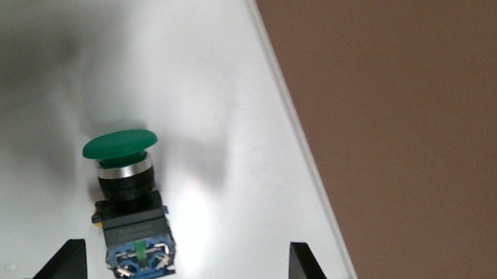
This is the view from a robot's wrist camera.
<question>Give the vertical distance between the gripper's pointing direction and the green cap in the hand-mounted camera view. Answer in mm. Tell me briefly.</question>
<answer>Approximately 39 mm up.</answer>
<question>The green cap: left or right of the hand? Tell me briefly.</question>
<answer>Left, I think.</answer>
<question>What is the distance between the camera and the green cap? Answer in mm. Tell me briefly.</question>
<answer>Looks like 209 mm.</answer>
